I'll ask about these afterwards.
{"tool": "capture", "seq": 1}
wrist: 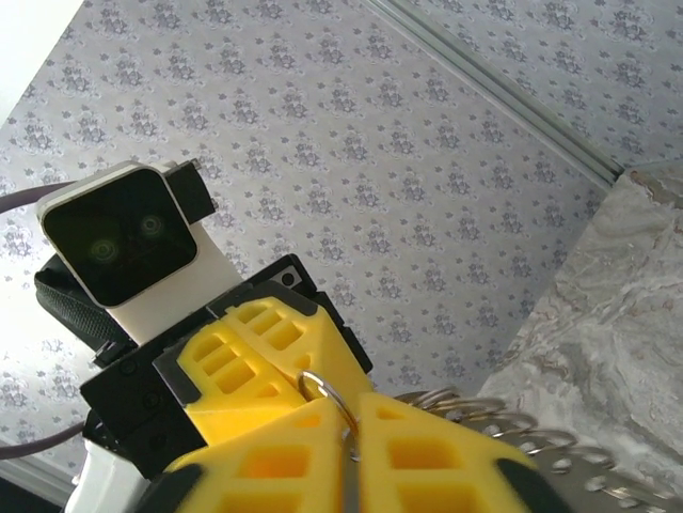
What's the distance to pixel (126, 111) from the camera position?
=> About 27.8 inches.
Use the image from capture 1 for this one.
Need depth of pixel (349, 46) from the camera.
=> About 29.1 inches.
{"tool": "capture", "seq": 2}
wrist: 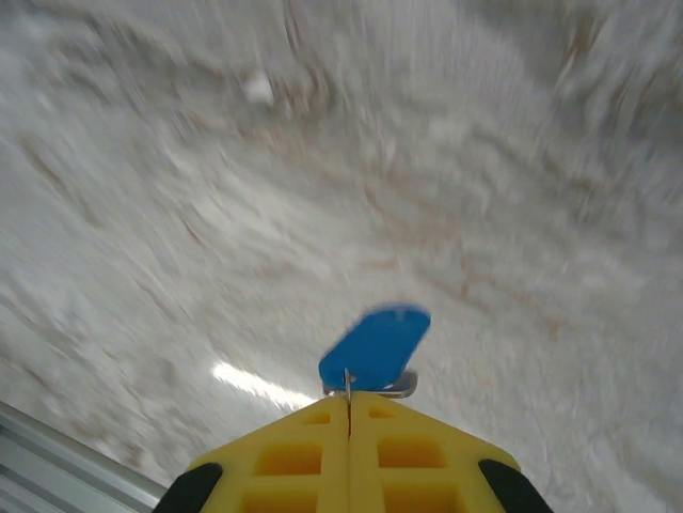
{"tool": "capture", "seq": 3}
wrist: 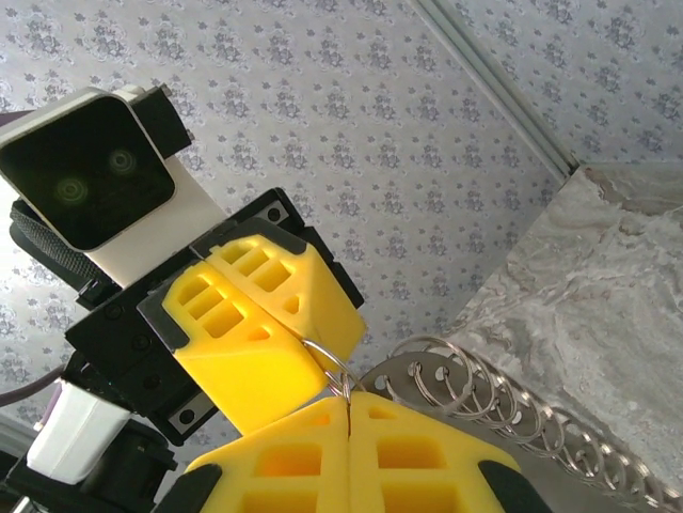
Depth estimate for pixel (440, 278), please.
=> About 33.6 inches.
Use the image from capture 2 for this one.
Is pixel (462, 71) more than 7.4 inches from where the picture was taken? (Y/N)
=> Y.
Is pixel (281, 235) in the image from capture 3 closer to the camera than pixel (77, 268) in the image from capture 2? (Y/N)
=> Y.
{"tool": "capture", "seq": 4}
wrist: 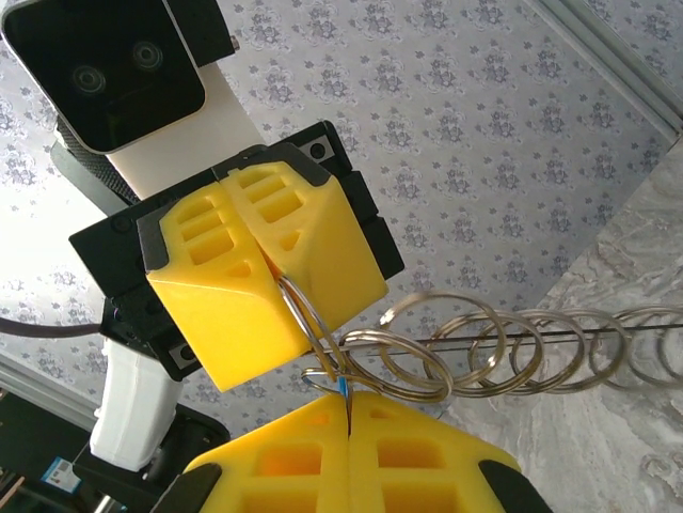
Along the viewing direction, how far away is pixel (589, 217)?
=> About 29.1 inches.
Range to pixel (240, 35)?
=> About 24.8 inches.
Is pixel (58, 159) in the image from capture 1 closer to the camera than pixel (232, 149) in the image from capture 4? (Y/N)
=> N.
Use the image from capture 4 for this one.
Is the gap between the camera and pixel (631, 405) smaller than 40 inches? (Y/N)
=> Y.
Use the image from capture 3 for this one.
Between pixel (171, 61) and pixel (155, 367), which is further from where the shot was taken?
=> Pixel (171, 61).
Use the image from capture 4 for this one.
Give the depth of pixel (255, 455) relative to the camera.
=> About 2.7 inches.
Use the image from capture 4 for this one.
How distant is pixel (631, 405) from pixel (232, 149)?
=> About 20.8 inches.
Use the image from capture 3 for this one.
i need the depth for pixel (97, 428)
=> About 13.2 inches.
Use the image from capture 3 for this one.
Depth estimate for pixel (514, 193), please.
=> About 33.7 inches.
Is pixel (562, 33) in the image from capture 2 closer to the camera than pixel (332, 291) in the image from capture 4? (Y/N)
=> N.
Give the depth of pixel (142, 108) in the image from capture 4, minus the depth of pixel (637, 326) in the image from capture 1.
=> -15.7 inches.
